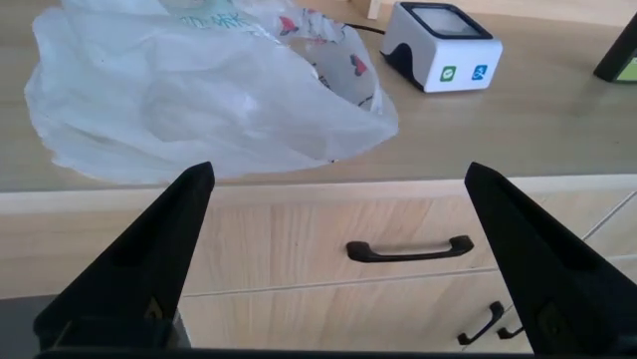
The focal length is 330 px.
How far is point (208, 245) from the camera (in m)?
0.24
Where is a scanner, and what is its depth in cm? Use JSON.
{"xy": [437, 45], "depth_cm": 32.4}
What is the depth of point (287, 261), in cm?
27.8
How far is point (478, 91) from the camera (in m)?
0.37
